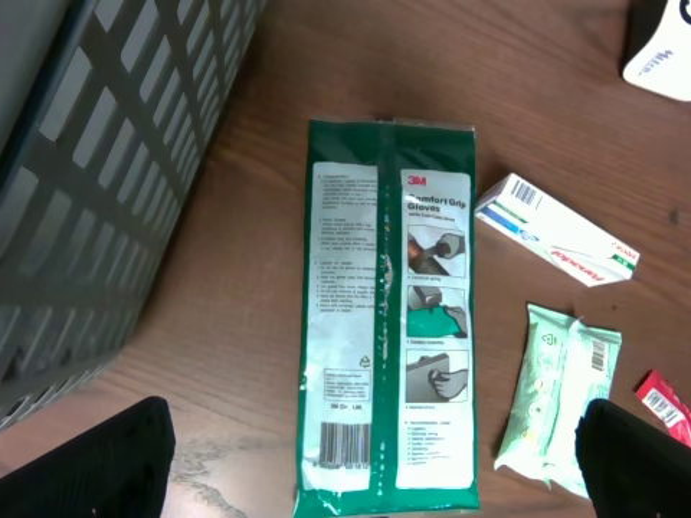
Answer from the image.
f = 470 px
- please estimate depth for point (242, 350)
Answer in millimetres. Leave out the unit.
= 349
- Work out how far point (475, 451) is from the camera's viewpoint. Answer in millimetres. Leave out the unit.
= 347
- Taking point (190, 51) as the closer one, how much farther is point (294, 105) in millimetres? Leave out the unit.
= 174
- What's the front-to-back distance from point (654, 474) to point (107, 112), relative to the camera in millimetres? Leave out the unit.
= 86
- Find the real distance, not the image one, between point (654, 474) and point (294, 105). Answer in millimetres. Leave out the unit.
= 366
- How far away from the viewer does point (206, 130) sit in millimetres? Leave out the unit.
= 305
- Next, the distance between point (190, 51) and point (475, 451). Answer in millimetres. Leave out the unit.
= 321
